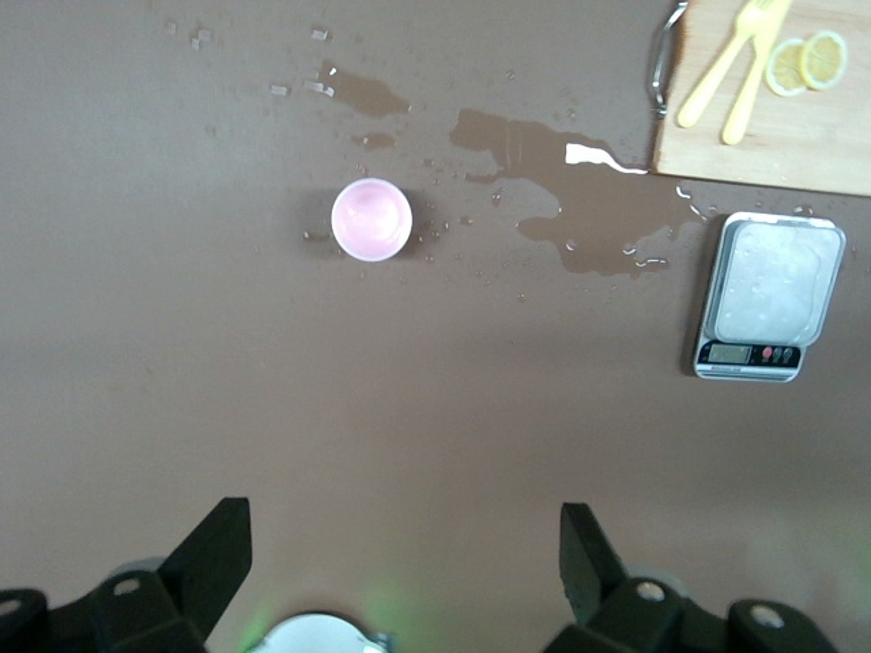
Q: Of the pink cup and the scale near (776, 265), which object has the smaller physical size?
[A] the scale
[B] the pink cup
A: B
Q: which direction does the pink cup need to be dragged to reach the scale near (776, 265), right or left?
[A] right
[B] left
A: A
